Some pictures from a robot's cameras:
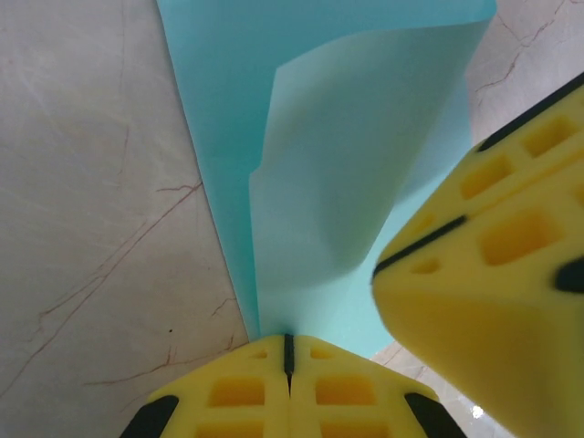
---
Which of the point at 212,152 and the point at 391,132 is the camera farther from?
The point at 391,132 is further away.

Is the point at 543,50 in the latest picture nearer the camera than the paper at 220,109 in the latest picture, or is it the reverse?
The paper at 220,109 in the latest picture.

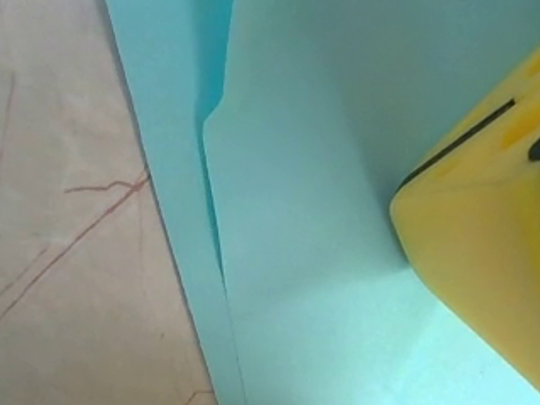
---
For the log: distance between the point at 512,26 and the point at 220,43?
Looks like 4.9 cm.

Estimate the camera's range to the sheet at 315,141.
9.0 cm.

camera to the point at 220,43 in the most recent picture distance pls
I'd estimate 8.4 cm.

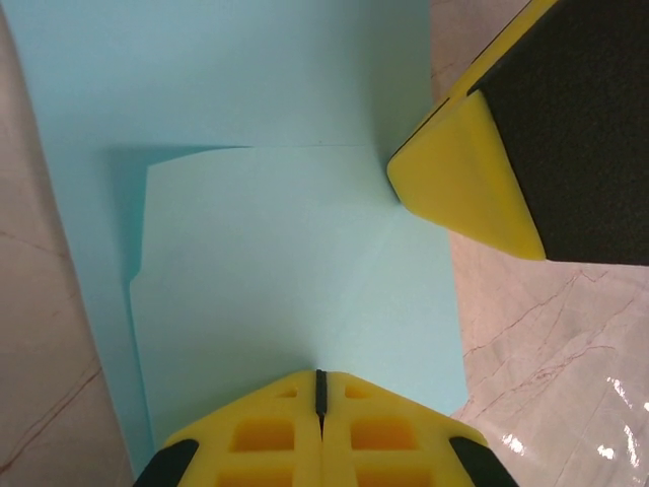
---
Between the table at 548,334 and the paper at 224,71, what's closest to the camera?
The paper is closer to the camera.

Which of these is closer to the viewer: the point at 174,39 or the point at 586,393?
The point at 174,39 is in front.

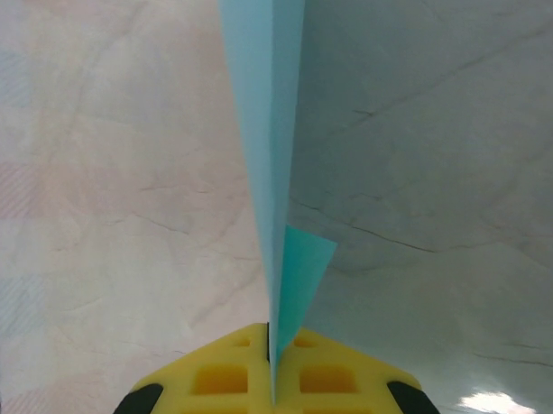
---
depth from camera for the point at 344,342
The depth is 13.3 cm.

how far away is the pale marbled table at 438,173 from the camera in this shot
11.0 cm from the camera.

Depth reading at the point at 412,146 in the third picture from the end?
The camera is 9.7 cm from the point at 412,146 in the third picture from the end.

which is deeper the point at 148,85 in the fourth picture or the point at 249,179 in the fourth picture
My answer is the point at 148,85 in the fourth picture.

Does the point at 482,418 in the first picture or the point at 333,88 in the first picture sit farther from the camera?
The point at 482,418 in the first picture is further away.

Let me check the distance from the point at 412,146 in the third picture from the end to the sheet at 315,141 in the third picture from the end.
Estimated: 1.6 cm.

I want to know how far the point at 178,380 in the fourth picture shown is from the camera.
I'd say 6.4 cm.

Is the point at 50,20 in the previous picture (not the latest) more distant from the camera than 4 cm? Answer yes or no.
Yes.

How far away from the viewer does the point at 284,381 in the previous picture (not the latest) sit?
It's about 8.4 cm away.

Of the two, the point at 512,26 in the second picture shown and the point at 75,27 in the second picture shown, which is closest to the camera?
The point at 75,27 in the second picture shown.

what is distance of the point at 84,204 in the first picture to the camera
It's roughly 6.8 cm from the lens.

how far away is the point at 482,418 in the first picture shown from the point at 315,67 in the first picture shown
Around 15.4 cm.

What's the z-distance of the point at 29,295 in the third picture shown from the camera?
Roughly 6.4 cm.

